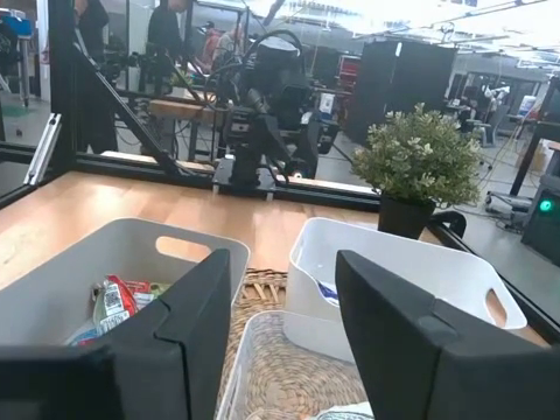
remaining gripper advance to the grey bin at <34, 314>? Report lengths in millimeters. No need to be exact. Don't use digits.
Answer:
One hundred thirty-two millimetres.
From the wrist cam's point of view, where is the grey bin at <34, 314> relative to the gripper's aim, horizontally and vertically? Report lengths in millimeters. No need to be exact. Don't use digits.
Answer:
One hundred sixty-nine millimetres left, one hundred eleven millimetres down.
